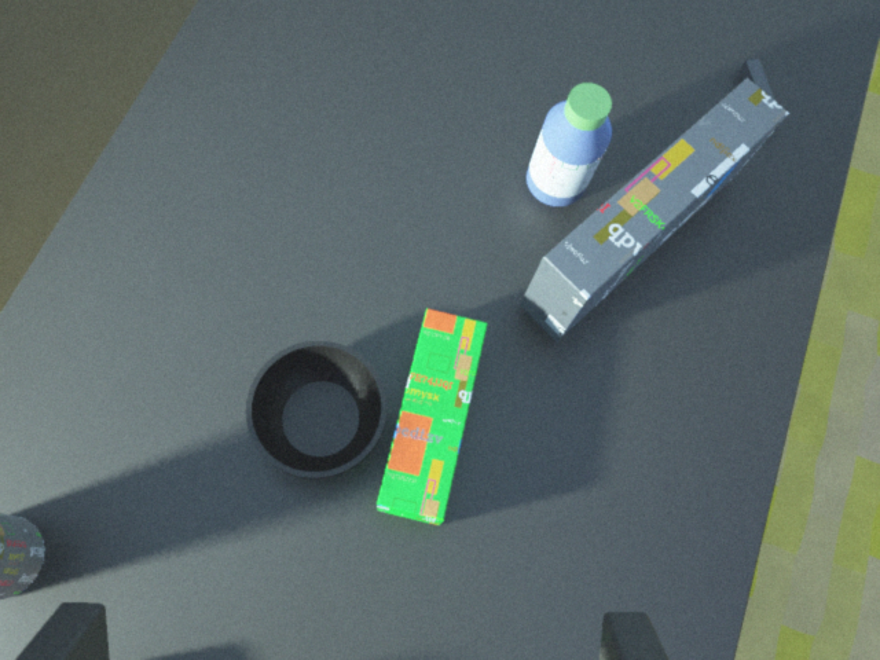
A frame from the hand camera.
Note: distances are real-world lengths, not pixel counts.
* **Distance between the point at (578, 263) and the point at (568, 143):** 10 cm
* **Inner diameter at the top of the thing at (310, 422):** 9 cm
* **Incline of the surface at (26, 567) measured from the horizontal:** 90 degrees
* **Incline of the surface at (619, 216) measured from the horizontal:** 0 degrees
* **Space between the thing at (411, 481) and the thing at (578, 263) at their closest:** 4 cm
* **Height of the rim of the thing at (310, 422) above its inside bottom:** 4 cm
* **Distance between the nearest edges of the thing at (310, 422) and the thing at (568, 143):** 20 cm
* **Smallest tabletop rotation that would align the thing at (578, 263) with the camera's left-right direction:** 43 degrees
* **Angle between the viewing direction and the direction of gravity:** 19 degrees
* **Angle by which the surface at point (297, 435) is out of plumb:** 90 degrees
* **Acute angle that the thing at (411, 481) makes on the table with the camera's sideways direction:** 77 degrees
